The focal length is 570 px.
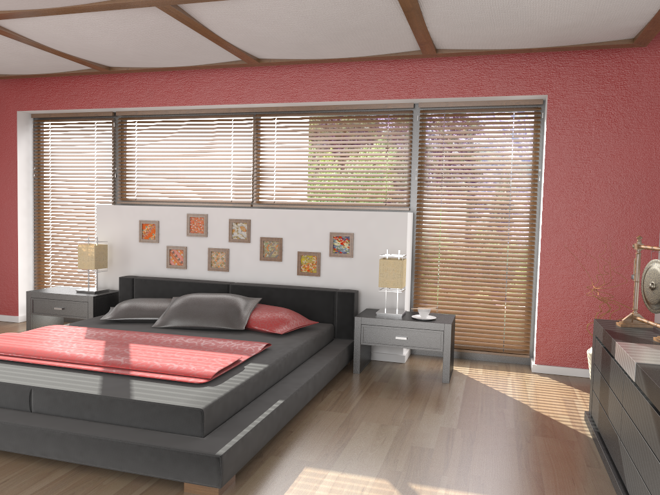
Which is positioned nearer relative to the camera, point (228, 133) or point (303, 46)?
point (303, 46)

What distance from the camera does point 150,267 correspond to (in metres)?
5.18

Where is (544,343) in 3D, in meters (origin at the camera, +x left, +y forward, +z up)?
(-1.64, 4.36, -0.74)

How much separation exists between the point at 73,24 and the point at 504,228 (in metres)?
3.43

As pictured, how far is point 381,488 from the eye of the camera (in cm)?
247

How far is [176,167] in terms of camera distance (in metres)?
5.36

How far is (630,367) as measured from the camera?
240 centimetres

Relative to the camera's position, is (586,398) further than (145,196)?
No

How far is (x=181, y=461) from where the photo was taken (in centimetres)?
236

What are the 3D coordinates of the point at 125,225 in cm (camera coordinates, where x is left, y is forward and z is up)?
(187, 523, 20)

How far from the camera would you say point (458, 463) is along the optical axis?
8.99 ft

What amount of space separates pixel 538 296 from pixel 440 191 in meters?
1.13

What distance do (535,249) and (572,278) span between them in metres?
0.39

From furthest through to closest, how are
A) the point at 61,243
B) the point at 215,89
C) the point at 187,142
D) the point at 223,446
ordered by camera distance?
the point at 61,243 → the point at 187,142 → the point at 215,89 → the point at 223,446

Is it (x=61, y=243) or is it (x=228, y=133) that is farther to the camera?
(x=61, y=243)

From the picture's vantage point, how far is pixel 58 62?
470 cm

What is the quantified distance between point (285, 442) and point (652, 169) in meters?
3.20

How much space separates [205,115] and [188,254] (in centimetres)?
131

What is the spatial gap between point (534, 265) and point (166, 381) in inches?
119

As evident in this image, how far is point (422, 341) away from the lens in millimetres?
4081

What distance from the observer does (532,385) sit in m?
4.03

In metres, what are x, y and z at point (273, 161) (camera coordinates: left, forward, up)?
(0.51, 5.15, 0.78)

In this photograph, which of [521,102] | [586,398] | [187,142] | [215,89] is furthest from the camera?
[187,142]
